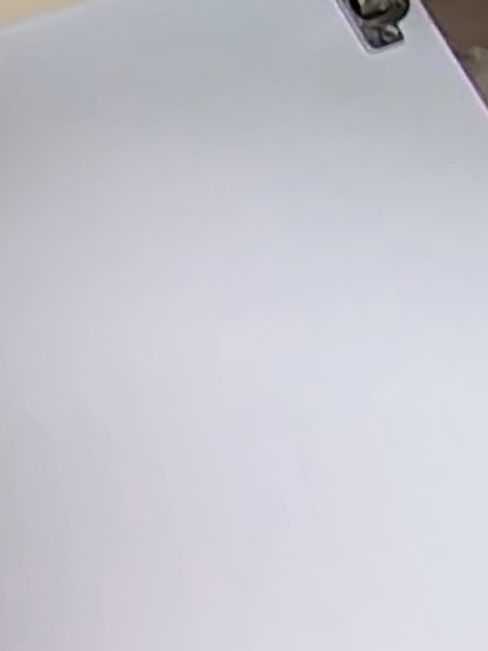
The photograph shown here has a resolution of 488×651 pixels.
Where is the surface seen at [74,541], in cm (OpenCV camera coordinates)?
(-10.2, 13.1, 49.0)

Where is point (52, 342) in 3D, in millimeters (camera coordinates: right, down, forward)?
(-110, 10, 470)

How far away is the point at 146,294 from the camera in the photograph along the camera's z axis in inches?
18.68

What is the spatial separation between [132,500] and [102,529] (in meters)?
0.03

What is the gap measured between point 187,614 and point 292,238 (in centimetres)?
23.1

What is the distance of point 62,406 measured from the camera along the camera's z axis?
479mm

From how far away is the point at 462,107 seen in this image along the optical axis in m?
0.43

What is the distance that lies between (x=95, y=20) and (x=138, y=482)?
0.26 meters

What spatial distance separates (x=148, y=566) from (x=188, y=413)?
97 millimetres

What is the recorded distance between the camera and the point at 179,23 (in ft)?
1.49

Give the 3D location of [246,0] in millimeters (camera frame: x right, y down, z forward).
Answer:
(0, -175, 459)

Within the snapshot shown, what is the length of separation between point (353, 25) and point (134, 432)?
0.26 meters

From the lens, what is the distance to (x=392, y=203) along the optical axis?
45.4 cm

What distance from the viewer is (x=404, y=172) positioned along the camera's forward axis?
0.45m

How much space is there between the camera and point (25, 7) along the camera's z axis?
45.6 centimetres

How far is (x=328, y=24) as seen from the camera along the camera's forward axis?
46.2cm

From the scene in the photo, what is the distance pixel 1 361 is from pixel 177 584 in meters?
0.17

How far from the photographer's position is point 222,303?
47.8 cm
